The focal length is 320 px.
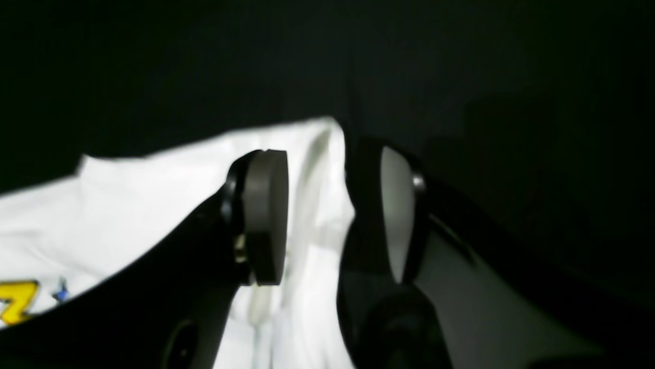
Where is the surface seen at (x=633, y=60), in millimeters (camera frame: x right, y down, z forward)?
(182, -74, 182)

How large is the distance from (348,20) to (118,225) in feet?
0.775

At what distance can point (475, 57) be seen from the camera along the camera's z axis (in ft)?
0.680

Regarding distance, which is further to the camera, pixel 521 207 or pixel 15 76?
pixel 15 76

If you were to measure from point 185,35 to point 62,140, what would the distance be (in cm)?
14.5

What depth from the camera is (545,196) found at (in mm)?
182

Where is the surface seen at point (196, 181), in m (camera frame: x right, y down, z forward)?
(-0.097, -0.003, 0.237)

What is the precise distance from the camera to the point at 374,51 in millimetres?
226

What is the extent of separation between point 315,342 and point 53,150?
0.921 feet

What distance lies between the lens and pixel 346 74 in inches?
8.95

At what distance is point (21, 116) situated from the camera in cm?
29.8

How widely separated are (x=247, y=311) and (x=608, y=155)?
238 mm

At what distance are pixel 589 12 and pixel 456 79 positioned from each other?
9.1 centimetres

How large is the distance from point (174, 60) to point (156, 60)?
1.8 centimetres

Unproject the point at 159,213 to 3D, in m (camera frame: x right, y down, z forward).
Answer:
(-0.126, 0.021, 0.240)

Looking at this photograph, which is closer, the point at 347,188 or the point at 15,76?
the point at 347,188

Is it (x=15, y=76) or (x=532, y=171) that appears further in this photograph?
(x=15, y=76)

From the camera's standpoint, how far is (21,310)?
0.261m

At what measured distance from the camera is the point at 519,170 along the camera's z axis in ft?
0.619

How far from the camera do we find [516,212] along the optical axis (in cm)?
18.5

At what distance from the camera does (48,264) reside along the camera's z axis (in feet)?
0.852
